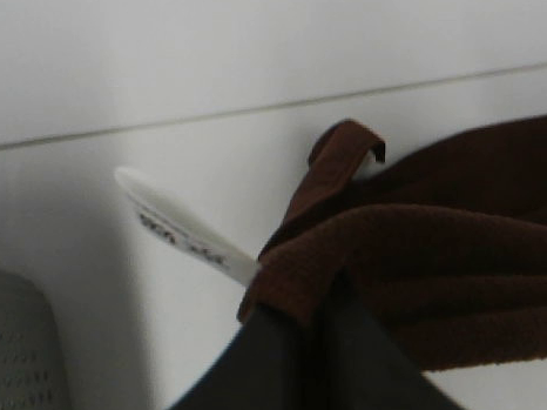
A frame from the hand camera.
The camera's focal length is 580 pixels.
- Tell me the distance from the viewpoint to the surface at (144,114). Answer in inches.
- 15.1 inches
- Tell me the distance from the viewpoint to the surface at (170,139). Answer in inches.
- 14.9 inches
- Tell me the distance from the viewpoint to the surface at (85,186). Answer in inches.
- 14.8 inches
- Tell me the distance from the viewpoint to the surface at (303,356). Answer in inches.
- 3.9 inches
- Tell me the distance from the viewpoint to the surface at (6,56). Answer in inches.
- 15.7 inches
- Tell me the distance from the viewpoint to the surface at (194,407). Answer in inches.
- 2.9 inches
